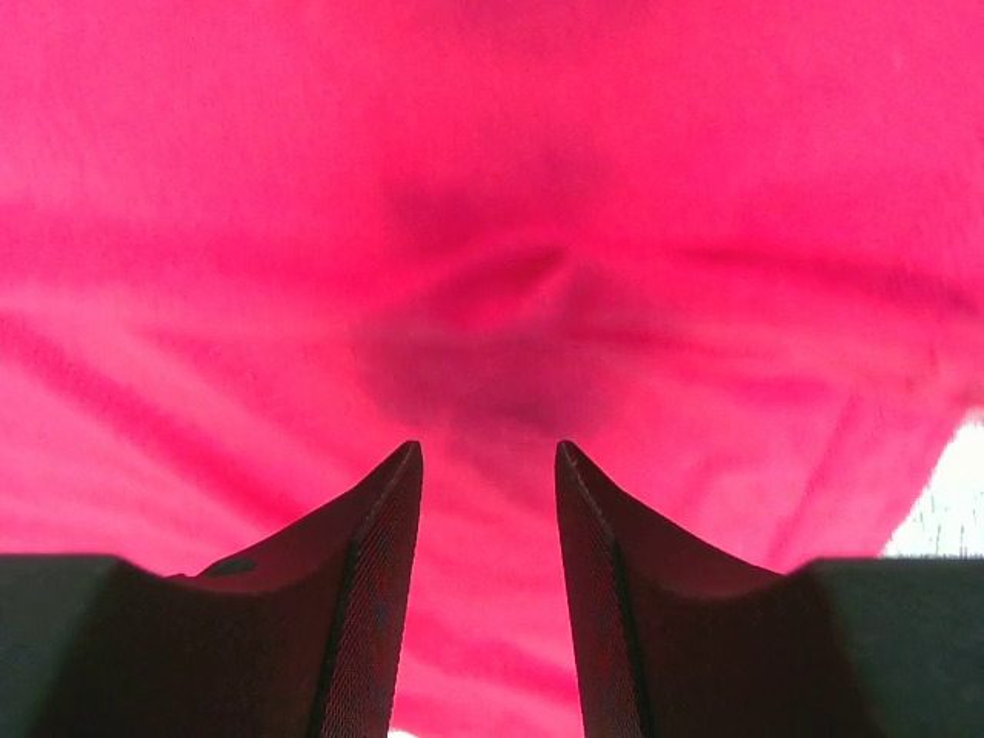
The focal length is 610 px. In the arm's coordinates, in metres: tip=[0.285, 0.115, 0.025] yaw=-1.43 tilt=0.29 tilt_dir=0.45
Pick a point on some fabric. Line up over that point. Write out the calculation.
Fabric: pixel (312, 234)
Where the gripper would land: (491, 422)
Gap right in the picture ≈ -0.039 m
Gap up in the picture ≈ 0.052 m
Picture right, in the arm's axes = (cos(yaw), sin(yaw)) = (cos(-1.43), sin(-1.43)) = (0.140, -0.990)
Picture up, in the arm's axes = (-sin(yaw), cos(yaw)) = (0.990, 0.140)
Move = gap right × picture right + gap up × picture up = -0.039 × (0.140, -0.990) + 0.052 × (0.990, 0.140) = (0.046, 0.046) m
Target = tip + move = (0.285, 0.115) + (0.046, 0.046) = (0.331, 0.161) m
Distance to move = √(0.046² + 0.046²) = 0.065 m
Already lined up (within 0.02 m)? 0.065 ≥ 0.02, so no
